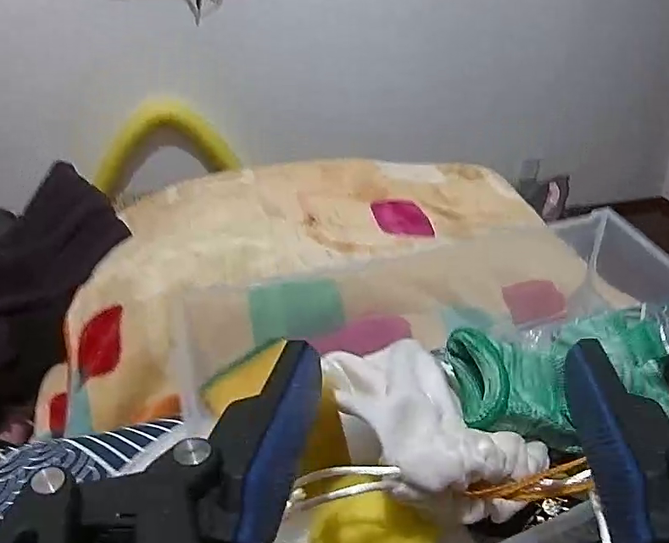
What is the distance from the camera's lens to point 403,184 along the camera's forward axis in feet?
2.82

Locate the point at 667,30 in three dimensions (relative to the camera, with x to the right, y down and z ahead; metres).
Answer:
(1.323, -0.977, 1.631)

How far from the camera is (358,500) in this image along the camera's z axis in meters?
0.15

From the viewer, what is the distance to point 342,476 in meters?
0.16

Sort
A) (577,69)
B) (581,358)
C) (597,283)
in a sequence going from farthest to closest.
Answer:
(577,69), (597,283), (581,358)

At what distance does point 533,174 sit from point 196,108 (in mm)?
1230

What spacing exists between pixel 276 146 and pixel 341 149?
0.20 meters

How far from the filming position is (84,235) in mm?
702

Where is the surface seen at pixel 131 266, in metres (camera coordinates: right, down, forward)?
(-0.247, -0.001, 0.597)

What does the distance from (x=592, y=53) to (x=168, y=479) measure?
6.524 ft

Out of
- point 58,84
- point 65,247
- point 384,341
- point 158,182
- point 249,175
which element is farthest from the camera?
point 158,182

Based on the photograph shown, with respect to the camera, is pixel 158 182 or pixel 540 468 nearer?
pixel 540 468

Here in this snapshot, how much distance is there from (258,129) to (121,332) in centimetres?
107.4

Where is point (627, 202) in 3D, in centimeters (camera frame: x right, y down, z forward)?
(130.2, -29.4, 205.0)

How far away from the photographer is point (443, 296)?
0.28 m

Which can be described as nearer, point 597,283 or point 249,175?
point 597,283

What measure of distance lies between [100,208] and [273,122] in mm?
830

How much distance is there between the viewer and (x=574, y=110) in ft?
5.67

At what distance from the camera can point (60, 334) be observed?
1.968 ft

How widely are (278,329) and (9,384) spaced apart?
1.700ft

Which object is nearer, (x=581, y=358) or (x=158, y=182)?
(x=581, y=358)

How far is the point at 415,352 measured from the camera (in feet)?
0.60

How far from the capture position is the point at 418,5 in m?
1.40
